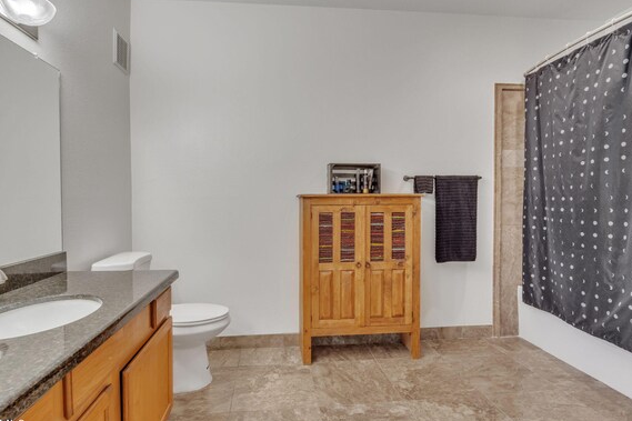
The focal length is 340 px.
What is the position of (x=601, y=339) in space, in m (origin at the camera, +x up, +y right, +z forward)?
(-0.80, 1.78, 2.24)

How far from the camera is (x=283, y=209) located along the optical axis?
279 cm

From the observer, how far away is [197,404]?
78.0 inches

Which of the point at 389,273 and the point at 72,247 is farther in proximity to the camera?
the point at 389,273

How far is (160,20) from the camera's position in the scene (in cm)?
262

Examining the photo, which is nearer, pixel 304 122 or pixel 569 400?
pixel 569 400

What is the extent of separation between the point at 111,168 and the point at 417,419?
8.03ft

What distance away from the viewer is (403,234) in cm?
257

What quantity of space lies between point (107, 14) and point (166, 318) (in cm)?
203

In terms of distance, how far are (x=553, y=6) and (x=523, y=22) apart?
222 millimetres

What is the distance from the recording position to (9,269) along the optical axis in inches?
53.3

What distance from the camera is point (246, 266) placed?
2.77 m

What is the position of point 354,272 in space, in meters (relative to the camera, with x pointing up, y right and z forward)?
(-0.45, 0.28, 2.51)

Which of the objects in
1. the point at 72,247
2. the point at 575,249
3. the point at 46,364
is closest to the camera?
the point at 46,364

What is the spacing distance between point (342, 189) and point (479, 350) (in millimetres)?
1662

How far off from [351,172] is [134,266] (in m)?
1.71

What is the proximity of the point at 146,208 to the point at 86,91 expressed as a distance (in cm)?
95

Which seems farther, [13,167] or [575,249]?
[575,249]

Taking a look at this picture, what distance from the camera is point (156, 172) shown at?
265 centimetres

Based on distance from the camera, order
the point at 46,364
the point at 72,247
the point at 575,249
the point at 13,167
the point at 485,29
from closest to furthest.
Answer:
the point at 46,364 < the point at 13,167 < the point at 72,247 < the point at 575,249 < the point at 485,29

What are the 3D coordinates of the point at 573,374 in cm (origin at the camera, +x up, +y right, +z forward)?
(-111, 174, 241)

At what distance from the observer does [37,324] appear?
1.18 m

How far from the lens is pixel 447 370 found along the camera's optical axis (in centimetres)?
245
